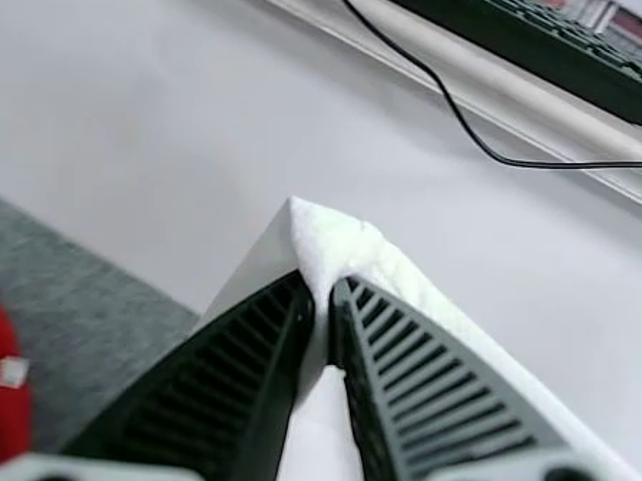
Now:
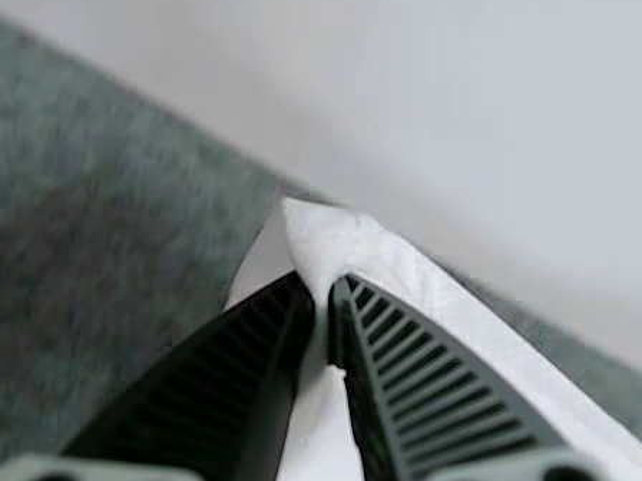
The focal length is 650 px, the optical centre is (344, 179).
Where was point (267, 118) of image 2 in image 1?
hidden
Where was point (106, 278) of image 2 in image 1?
hidden
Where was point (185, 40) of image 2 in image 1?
[187, 285]
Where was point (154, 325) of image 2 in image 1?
hidden
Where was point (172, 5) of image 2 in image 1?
[181, 266]
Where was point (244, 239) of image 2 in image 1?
hidden
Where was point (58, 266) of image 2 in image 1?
hidden
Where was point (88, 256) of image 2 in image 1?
hidden
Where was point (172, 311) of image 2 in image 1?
hidden
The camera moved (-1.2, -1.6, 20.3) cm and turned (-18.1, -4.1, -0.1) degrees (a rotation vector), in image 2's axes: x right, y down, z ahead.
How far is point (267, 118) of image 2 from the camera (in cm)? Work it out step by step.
In image 1: hidden, so can't triangulate
Depth by eye ≈ 26.8 cm
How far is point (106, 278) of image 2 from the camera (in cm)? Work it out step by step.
In image 1: hidden, so can't triangulate
Depth by eye ≈ 21.0 cm
